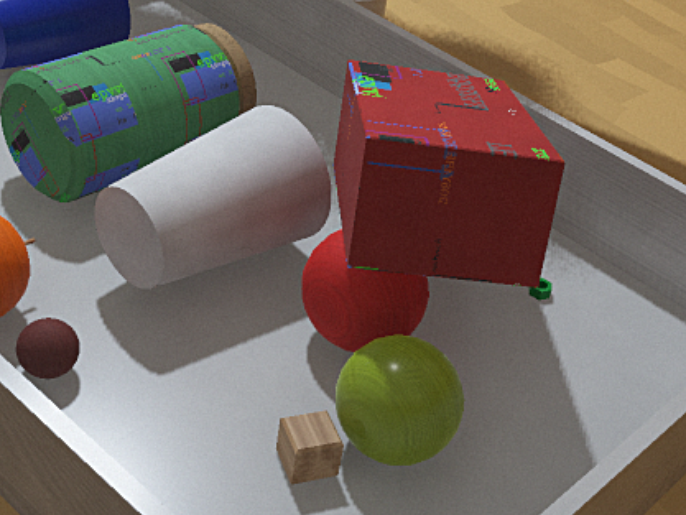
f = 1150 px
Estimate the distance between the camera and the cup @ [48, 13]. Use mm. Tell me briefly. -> Estimated at 785 mm.
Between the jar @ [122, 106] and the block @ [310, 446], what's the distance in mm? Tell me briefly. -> The distance is about 250 mm.
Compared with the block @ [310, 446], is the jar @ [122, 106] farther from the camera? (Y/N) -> Y
